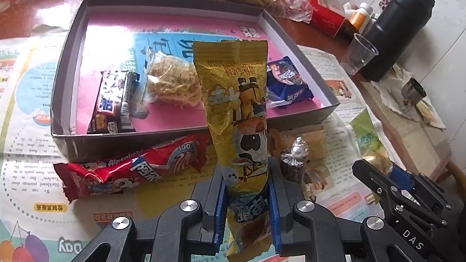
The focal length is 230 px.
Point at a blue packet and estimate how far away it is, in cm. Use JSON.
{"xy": [288, 81], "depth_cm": 26.0}
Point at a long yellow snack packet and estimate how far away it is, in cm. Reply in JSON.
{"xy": [238, 106], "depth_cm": 9.1}
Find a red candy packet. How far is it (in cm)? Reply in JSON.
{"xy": [134, 169], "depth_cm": 13.2}
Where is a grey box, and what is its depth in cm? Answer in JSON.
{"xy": [72, 143], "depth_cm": 11.9}
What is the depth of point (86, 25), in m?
0.220
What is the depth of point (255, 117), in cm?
9.3
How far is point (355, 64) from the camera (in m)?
0.438
